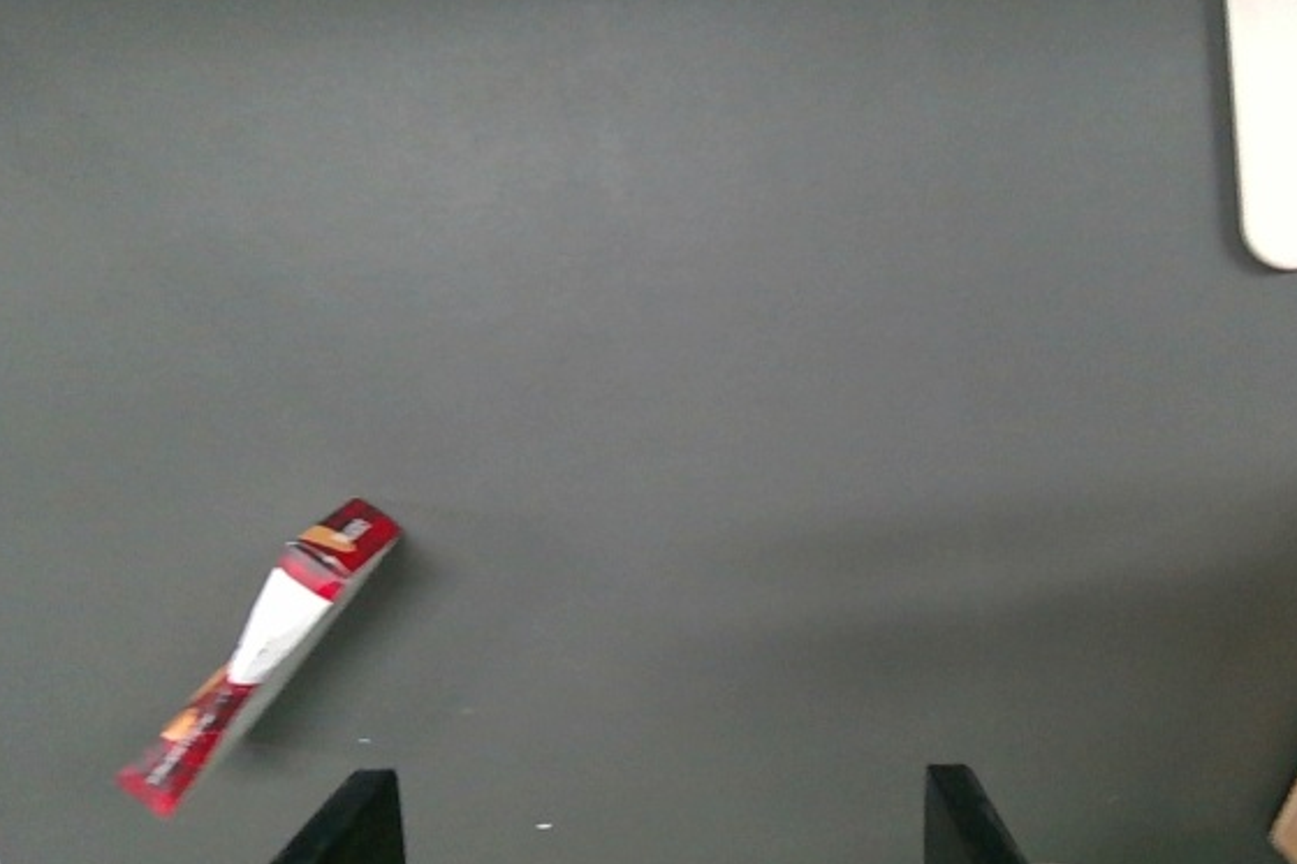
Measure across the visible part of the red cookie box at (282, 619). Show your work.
Physical size ~ 23.7 cm
Endpoints: (139, 802), (372, 505)
Apparent size = sqrt((372 - 139)**2 + (802 - 505)**2) = 377 px
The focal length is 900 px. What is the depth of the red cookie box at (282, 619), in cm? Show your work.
Distance = focal length * physical size / apparent size = 900 * 23.7 / 377 = 56.6 cm
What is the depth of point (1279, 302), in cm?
59.3
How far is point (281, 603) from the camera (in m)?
0.542
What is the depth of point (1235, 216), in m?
0.582
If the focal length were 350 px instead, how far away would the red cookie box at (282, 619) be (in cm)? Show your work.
Distance = focal length * physical size / apparent size = 350 * 23.7 / 377 = 22.0 cm
